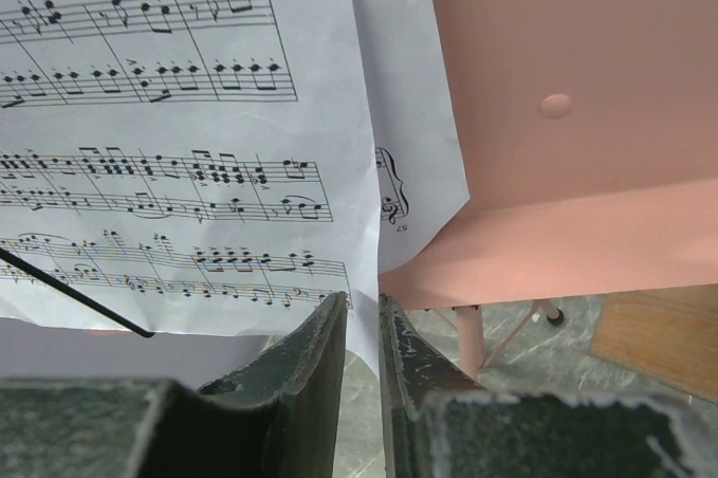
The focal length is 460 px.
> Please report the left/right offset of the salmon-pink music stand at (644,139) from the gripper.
8.3 cm right
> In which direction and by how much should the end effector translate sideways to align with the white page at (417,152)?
1.6 cm right
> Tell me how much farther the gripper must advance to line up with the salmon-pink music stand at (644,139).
2.9 cm
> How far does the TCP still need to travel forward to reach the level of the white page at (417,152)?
2.6 cm
